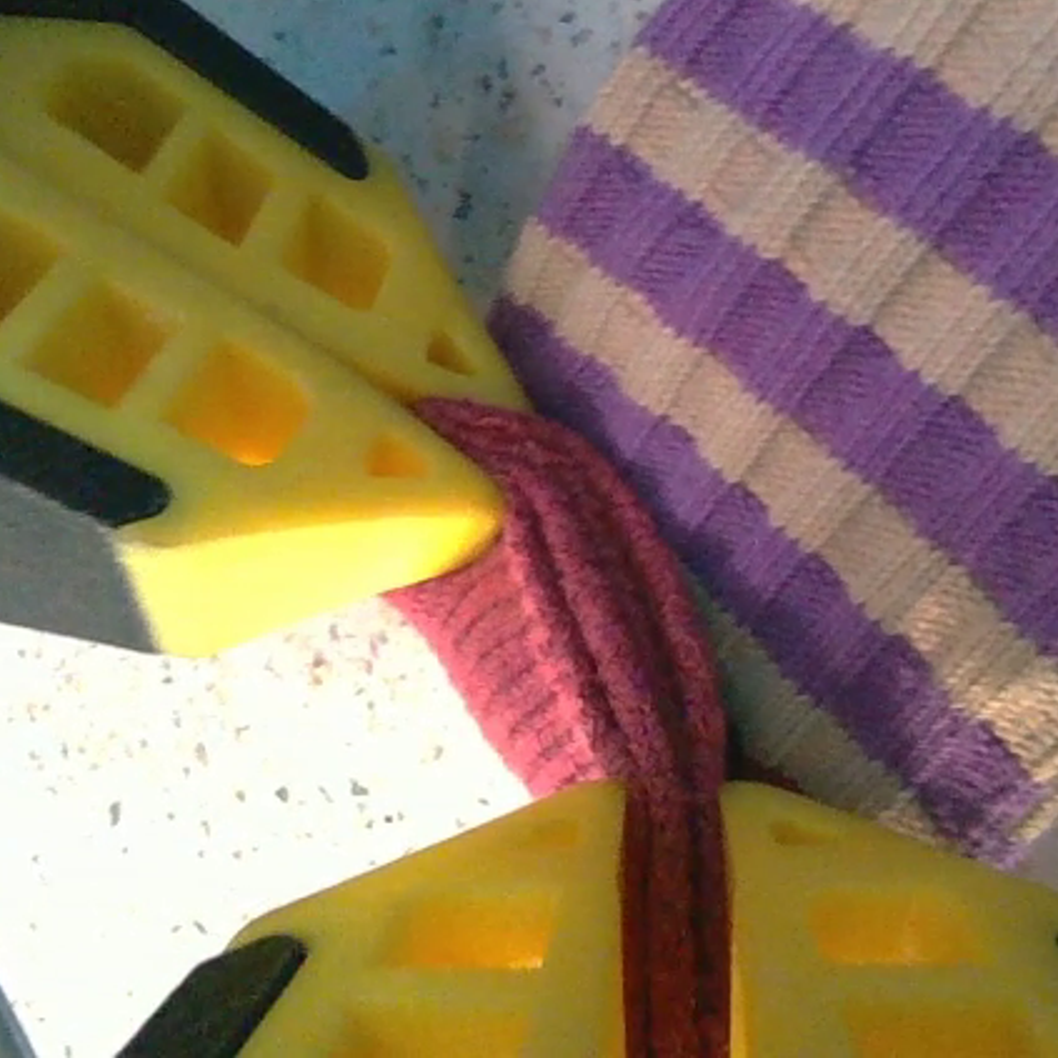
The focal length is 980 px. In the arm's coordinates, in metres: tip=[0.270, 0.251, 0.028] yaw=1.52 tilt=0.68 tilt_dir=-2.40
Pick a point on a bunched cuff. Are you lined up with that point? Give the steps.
Bunched cuff: pixel (571, 634)
Going straight down, the gripper lands at: (676, 831)
Gap right in the picture ≈ -0.009 m
Gap up in the picture ≈ 0.019 m
Picture right, in the arm's axes = (cos(yaw), sin(yaw)) = (cos(1.52), sin(1.52)) = (0.051, 0.999)
Picture up, in the arm's axes = (-sin(yaw), cos(yaw)) = (-0.999, 0.051)
Move = gap right × picture right + gap up × picture up = -0.009 × (0.051, 0.999) + 0.019 × (-0.999, 0.051) = (-0.019, -0.008) m
New position = tip + move = (0.270, 0.251) + (-0.019, -0.008) = (0.251, 0.243) m
Distance to move = √((-0.019)² + (-0.008)²) = 0.021 m
Lined up (within 0.02 m)? 0.021 ≥ 0.02, so no
